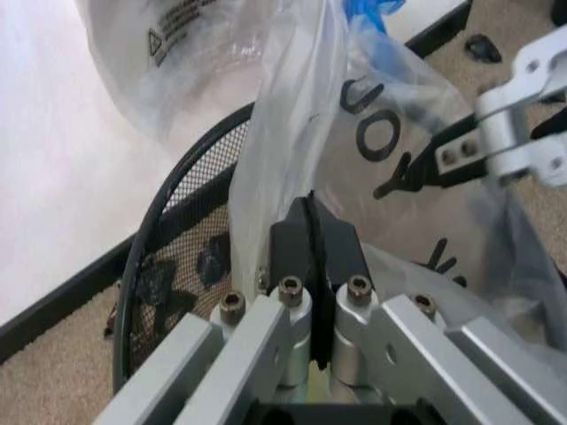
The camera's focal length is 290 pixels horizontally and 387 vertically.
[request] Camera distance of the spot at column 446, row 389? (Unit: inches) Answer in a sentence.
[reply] From where the picture was taken, the spot at column 446, row 389 is about 2.4 inches away.
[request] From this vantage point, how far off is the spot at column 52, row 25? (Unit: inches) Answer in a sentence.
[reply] The distance between the lens and the spot at column 52, row 25 is 10.8 inches.
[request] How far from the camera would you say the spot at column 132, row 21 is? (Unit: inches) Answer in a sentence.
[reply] The camera is separated from the spot at column 132, row 21 by 10.8 inches.
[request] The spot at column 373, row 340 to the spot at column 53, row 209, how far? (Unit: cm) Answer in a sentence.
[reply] The 3D distance between the spot at column 373, row 340 and the spot at column 53, row 209 comes to 43.0 centimetres.
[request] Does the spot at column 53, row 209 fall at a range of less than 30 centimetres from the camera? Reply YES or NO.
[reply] NO
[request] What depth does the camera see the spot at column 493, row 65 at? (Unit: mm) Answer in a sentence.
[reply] From where the picture was taken, the spot at column 493, row 65 is about 572 millimetres away.
